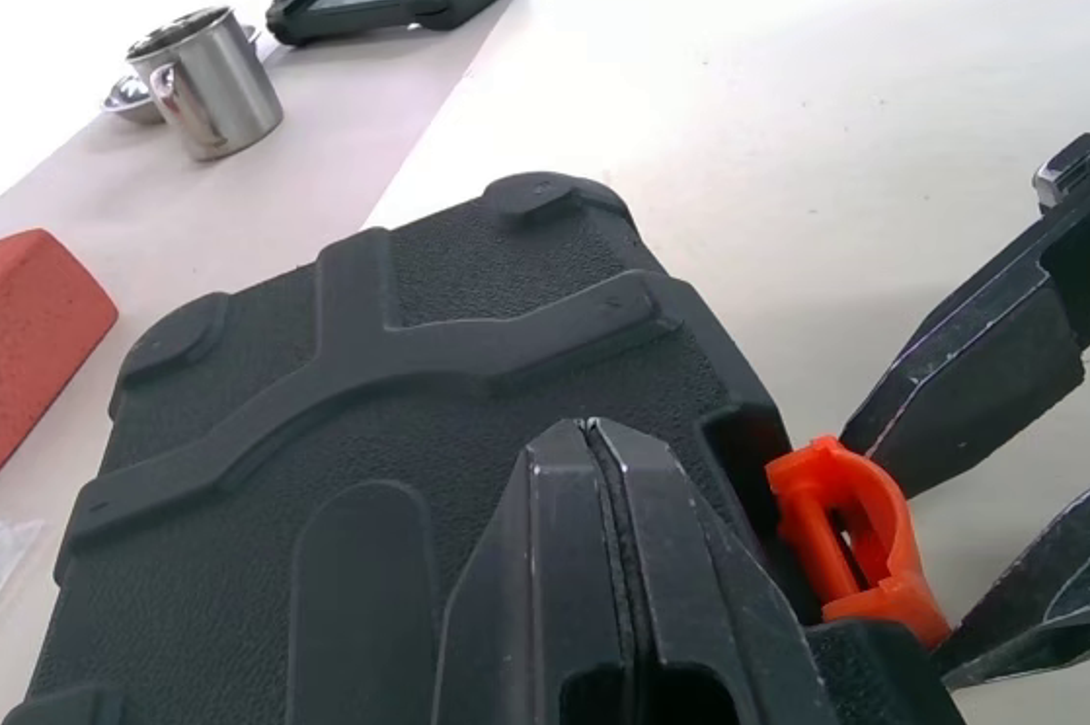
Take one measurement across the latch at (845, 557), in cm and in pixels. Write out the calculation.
Actual size ≈ 1.5 cm
Opposite edges: (808, 576), (911, 524)
Apparent size = √((911 - 808)² + (576 - 524)²) = 115 px
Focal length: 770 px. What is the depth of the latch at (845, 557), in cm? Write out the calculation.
Depth = focal length × actual size / apparent size = 770 × 1.5 / 115 = 10.0 cm
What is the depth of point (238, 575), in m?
0.144
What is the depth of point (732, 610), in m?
0.062
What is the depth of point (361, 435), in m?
0.155
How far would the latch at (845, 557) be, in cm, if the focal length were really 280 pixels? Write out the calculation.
Depth = focal length × actual size / apparent size = 280 × 1.5 / 115 = 3.7 cm
